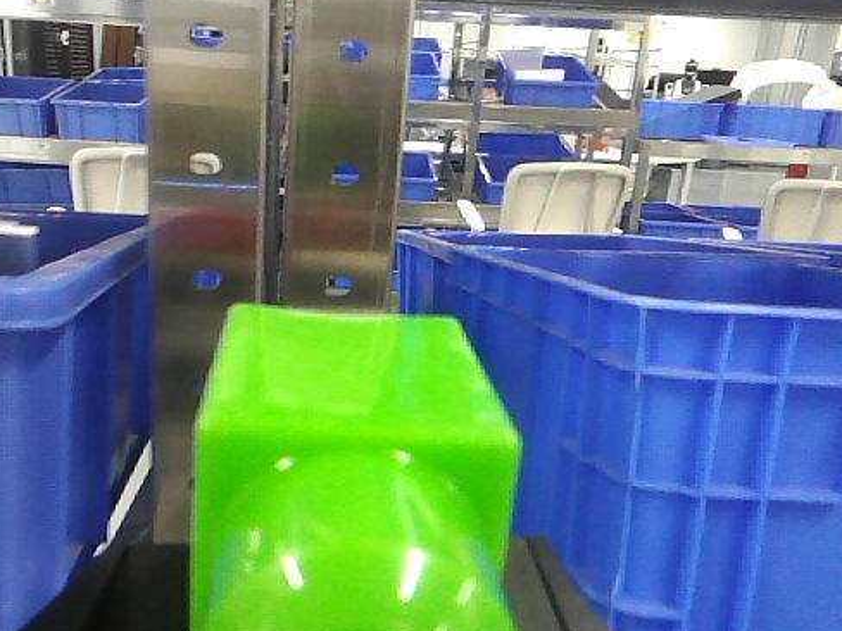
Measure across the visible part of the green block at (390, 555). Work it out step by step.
Physical span ≈ 3.3 cm
Edge pixels: (190, 555), (506, 555)
Span in the image = 506 − 190 = 316 px
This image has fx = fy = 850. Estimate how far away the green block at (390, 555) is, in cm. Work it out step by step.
Depth = focal length × physical span / span in the image = 850 × 3.3 / 316 = 8.9 cm
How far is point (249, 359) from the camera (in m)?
0.099
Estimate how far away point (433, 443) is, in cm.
8.5
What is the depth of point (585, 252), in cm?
76.3
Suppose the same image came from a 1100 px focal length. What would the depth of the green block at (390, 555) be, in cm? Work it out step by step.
Depth = focal length × physical span / span in the image = 1100 × 3.3 / 316 = 11.5 cm
